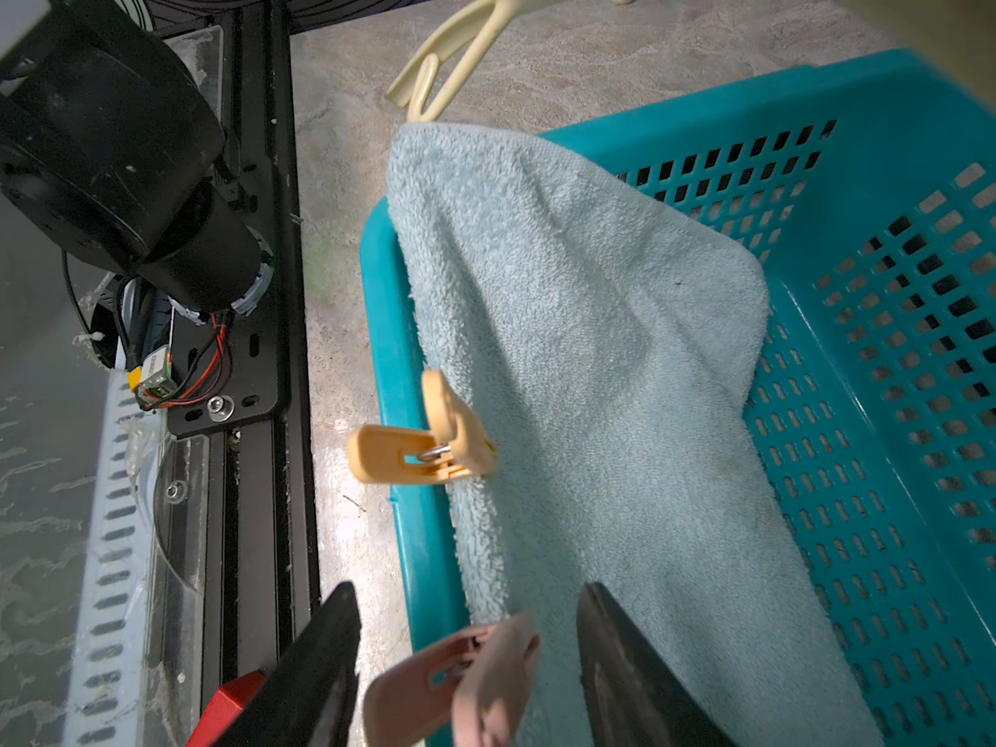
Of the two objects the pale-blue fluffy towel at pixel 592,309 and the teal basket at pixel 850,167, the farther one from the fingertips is the teal basket.
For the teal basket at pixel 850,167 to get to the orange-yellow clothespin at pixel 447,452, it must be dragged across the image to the left.
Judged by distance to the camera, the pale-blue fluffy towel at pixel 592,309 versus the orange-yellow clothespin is farther.
